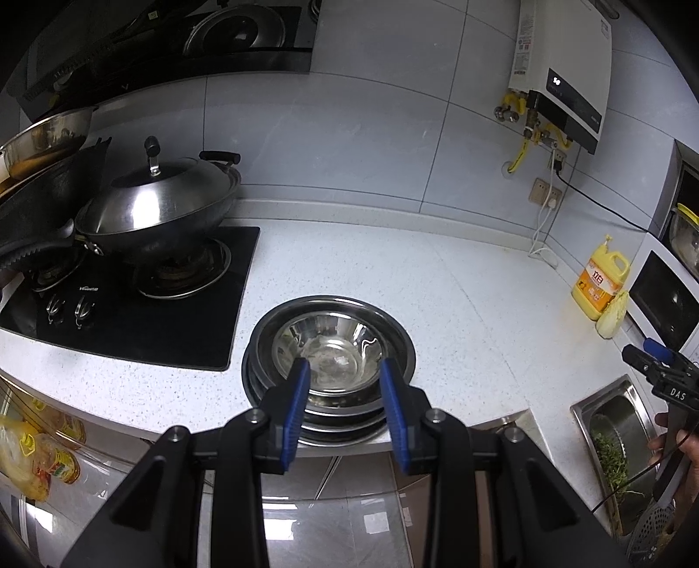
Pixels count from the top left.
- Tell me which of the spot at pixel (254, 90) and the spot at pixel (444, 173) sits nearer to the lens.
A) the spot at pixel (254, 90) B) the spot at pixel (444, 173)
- A
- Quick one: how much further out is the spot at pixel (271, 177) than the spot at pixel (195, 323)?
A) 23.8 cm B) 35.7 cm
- A
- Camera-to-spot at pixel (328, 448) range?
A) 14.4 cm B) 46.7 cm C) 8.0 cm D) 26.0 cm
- D
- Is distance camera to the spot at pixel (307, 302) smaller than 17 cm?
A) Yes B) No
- B
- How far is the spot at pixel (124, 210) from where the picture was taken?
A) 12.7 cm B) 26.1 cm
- B
